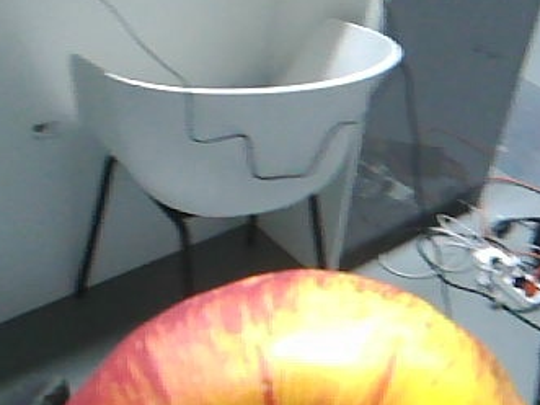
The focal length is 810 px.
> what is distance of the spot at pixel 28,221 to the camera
Somewhere near 1.74 meters.
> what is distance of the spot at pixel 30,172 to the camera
Somewhere near 1.67 meters.
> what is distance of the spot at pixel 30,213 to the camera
Somewhere near 1.73 meters.
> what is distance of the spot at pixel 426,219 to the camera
Somewhere near 2.26 meters.
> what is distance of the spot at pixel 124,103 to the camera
Somewhere near 1.28 meters.
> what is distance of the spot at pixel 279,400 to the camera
Somewhere near 0.09 meters.
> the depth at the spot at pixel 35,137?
The spot at pixel 35,137 sits about 1.63 meters away.
